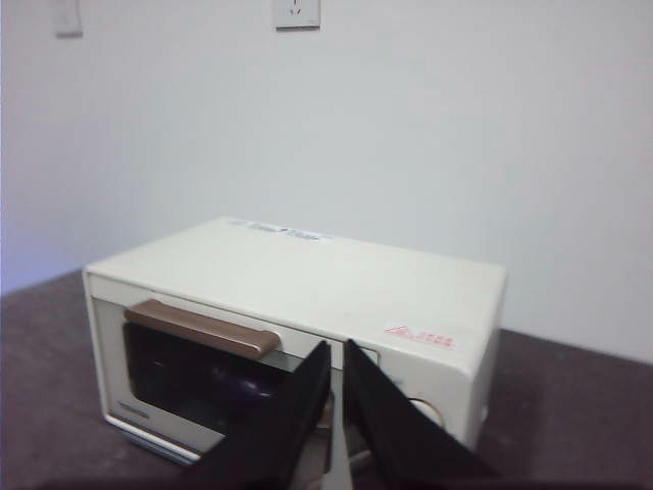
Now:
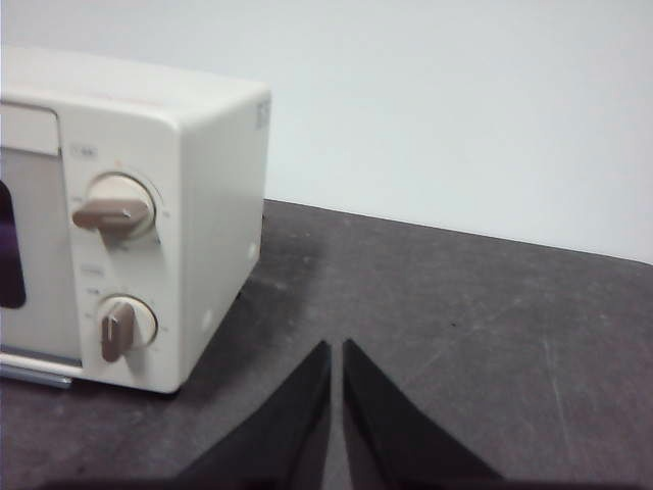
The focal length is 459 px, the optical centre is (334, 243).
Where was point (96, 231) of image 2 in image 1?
hidden
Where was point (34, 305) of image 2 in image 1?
[335, 473]
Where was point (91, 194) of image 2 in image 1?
hidden
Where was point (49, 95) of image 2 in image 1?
[373, 338]
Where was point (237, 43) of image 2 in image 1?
[454, 191]
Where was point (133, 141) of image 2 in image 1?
[433, 380]
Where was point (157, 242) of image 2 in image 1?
hidden
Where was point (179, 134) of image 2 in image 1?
[471, 379]
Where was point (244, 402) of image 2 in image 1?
out of view
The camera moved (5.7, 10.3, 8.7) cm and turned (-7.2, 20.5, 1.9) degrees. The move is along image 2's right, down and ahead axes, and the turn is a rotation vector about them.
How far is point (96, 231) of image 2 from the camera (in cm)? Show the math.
In image 1: hidden, so can't triangulate
Depth ≈ 25.5 cm
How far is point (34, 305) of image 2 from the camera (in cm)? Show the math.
In image 1: (335, 473)
Lens distortion: small
With the camera's turn undone = (335, 473) rotated by (7.2, -20.5, -1.9) degrees = (175, 418)
Disparity in x = 175 - 34 = 141 px
Pixels from centre = 175 - 334 = -159 px
Depth = (focal length × move right - pixels from centre × move ahead) / disparity = (459 × 5.7 - (-159) × 8.7) / 141 = (2616.3 - (-1383.3)) / 141 = 3999.6 / 141 = 28.4 cm
